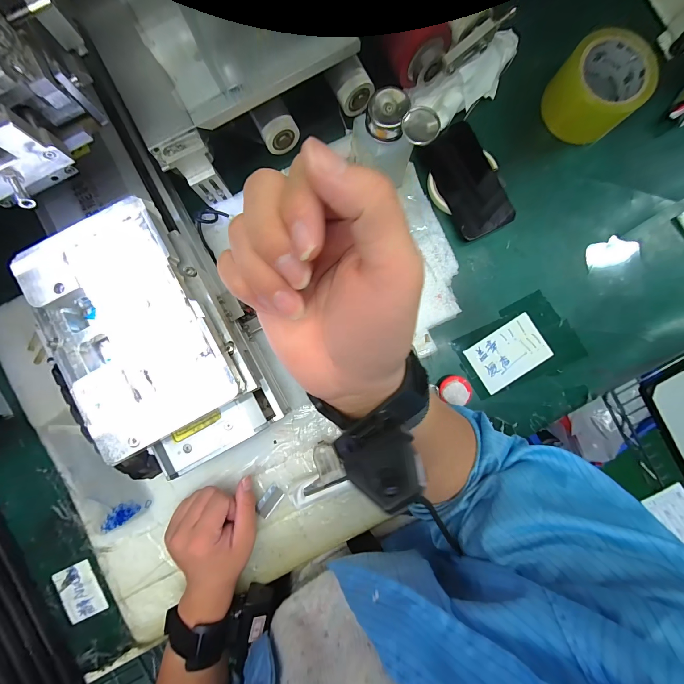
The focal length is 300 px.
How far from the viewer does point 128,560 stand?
0.35 meters

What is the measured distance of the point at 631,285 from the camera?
1.265ft

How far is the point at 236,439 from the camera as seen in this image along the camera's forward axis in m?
0.29

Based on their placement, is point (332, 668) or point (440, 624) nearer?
point (440, 624)

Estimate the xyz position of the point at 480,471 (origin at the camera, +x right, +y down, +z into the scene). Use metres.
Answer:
(0.117, 0.109, 0.251)

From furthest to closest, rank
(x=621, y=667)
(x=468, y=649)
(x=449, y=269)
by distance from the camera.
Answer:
(x=449, y=269) → (x=468, y=649) → (x=621, y=667)

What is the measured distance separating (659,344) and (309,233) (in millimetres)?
493

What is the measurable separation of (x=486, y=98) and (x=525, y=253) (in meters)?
0.20

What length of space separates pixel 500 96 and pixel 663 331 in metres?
0.36

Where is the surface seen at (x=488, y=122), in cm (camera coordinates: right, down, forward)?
(19.0, -28.4, 38.4)

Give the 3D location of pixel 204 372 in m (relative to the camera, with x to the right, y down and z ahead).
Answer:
(-0.112, 0.025, 0.242)

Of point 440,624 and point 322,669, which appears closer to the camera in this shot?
point 440,624

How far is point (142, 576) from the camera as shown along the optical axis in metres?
0.35

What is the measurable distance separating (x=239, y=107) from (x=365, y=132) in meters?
0.12

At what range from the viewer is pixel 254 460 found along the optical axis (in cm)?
36.2

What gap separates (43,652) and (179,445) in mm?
323

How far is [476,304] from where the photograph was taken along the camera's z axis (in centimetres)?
38.8

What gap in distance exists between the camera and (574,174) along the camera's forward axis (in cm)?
39.6

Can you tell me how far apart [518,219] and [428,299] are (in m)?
0.16

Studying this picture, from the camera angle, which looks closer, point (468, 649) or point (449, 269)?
point (468, 649)

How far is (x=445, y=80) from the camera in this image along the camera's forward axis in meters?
0.36

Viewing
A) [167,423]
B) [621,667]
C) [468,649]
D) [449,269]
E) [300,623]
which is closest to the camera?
[621,667]

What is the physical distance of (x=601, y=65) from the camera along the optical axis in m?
0.38
